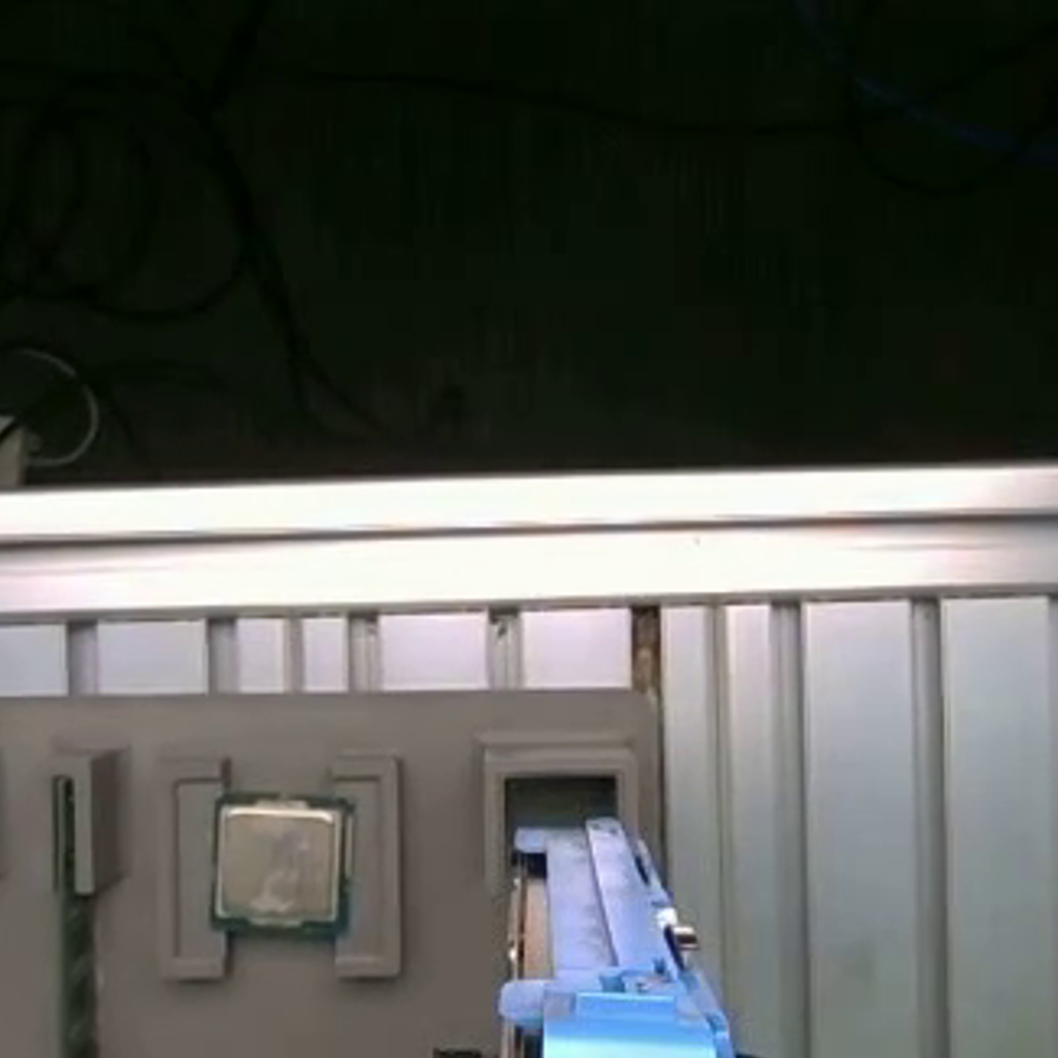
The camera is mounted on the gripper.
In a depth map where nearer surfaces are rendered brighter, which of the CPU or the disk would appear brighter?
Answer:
The disk
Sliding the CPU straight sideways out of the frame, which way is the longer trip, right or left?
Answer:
Right
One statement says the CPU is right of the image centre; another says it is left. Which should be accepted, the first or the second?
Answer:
The second
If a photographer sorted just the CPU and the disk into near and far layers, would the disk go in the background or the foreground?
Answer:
The foreground
